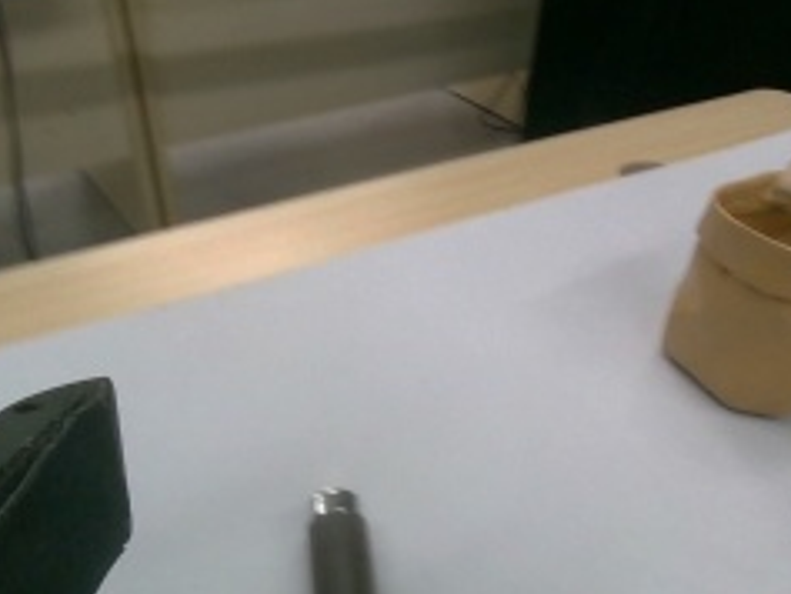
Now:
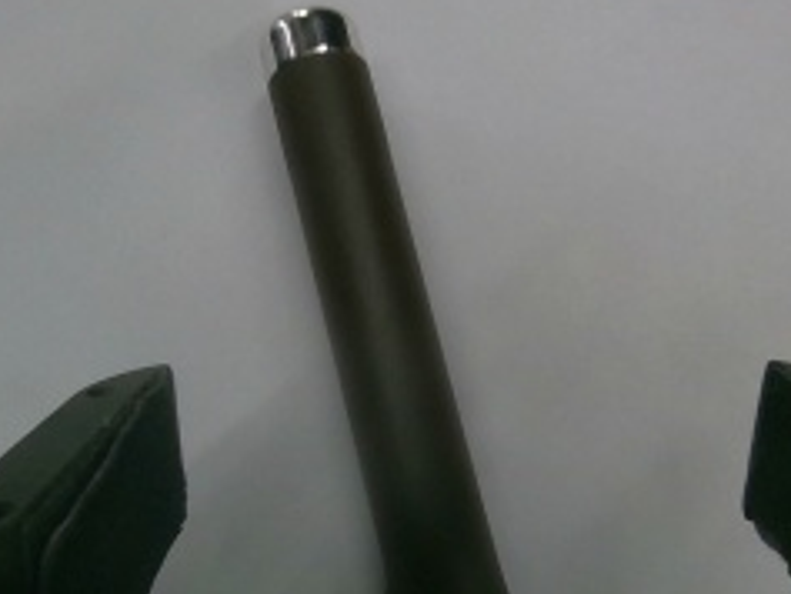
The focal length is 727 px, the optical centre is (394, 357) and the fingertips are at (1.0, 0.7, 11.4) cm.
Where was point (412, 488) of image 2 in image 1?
out of view
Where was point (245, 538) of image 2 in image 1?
out of view
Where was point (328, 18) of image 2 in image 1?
[347, 494]
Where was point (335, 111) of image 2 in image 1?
[342, 545]
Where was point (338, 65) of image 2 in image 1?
[347, 519]
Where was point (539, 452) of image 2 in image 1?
out of view
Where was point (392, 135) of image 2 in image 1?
[380, 565]
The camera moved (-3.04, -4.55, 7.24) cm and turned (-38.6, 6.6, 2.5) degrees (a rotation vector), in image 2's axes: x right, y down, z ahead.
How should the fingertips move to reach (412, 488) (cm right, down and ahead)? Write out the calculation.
In image 1: out of view, so can't triangulate
Estimated depth ≈ 11.9 cm
Right of the camera = (x − centre x) × depth / focal length = (412 − 394) × 11.9 / 727 = 0.3 cm
Down from the camera = (y − centre y) × depth / focal length = (488 − 357) × 11.9 / 727 = 2.1 cm
Offset = (right, down, depth) − fingertips = (0.3, 2.1, 11.9) − (1.0, 0.7, 11.4) = (-0.7, 1.4, 0.5) cm
Between the fingers? maybe
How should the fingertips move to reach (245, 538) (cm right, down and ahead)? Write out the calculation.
In image 1: out of view, so can't triangulate
Estimated depth ≈ 13.1 cm
Right of the camera = (x − centre x) × depth / focal length = (245 − 394) × 13.1 / 727 = -2.7 cm
Down from the camera = (y − centre y) × depth / focal length = (538 − 357) × 13.1 / 727 = 3.3 cm
Offset = (right, down, depth) − fingertips = (-2.7, 3.3, 13.1) − (1.0, 0.7, 11.4) = (-3.7, 2.6, 1.7) cm
Between the fingers? no
